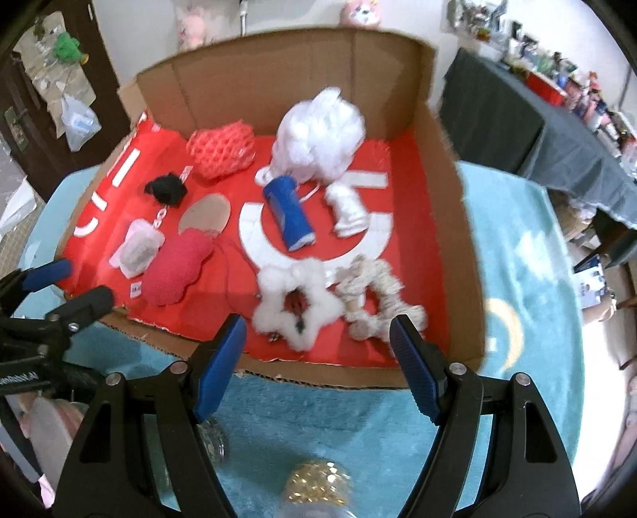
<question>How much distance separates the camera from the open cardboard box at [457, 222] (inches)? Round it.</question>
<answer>Looks like 5 inches.</answer>
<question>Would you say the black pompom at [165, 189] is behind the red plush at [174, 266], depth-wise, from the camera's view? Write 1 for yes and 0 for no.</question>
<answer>1</answer>
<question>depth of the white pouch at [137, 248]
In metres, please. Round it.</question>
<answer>About 0.20 metres.</answer>
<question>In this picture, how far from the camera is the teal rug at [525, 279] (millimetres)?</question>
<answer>Maybe 175 millimetres.</answer>
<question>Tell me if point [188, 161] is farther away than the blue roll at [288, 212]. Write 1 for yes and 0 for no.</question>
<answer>1</answer>
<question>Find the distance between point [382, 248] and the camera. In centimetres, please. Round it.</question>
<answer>20 centimetres or so.</answer>
